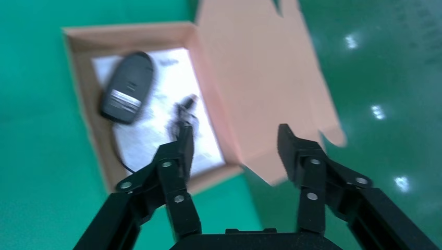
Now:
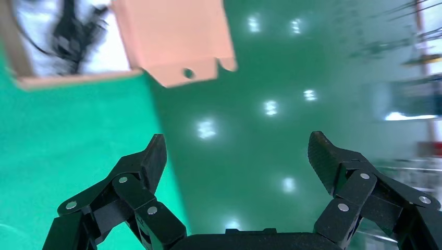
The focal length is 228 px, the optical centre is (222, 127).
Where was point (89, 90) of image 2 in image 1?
hidden
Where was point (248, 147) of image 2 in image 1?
hidden
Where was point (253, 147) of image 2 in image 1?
hidden
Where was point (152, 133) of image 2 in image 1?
hidden
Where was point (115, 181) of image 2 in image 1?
on the gripper
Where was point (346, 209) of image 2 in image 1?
on the gripper
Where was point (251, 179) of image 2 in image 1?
out of view
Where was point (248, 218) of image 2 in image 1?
out of view
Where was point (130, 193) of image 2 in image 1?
on the gripper
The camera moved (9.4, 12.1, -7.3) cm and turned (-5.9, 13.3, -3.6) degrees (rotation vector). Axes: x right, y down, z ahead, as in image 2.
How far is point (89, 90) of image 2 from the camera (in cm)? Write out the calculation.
In image 1: hidden, so can't triangulate
Depth by eye ≈ 41.5 cm
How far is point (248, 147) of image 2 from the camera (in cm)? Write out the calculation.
In image 1: hidden, so can't triangulate
Depth by eye ≈ 69.1 cm
